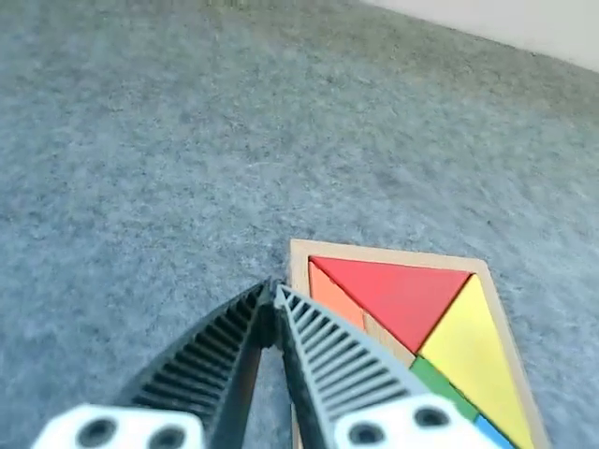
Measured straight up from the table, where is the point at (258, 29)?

0.0 centimetres.

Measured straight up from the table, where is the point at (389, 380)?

10.7 centimetres.

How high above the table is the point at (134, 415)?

10.1 centimetres.

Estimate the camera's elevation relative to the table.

18.6 centimetres.

